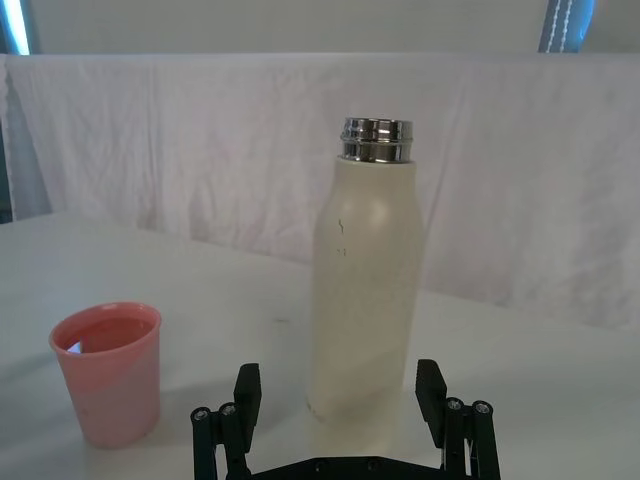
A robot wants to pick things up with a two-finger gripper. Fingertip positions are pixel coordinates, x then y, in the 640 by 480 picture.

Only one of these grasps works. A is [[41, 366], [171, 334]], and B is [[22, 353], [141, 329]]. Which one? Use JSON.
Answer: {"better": "A", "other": "slips"}

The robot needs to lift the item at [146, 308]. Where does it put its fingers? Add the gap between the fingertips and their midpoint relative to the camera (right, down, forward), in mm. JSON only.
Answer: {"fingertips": [[37, 382], [180, 345]], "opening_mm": 90, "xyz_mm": [-147, 82, 274]}

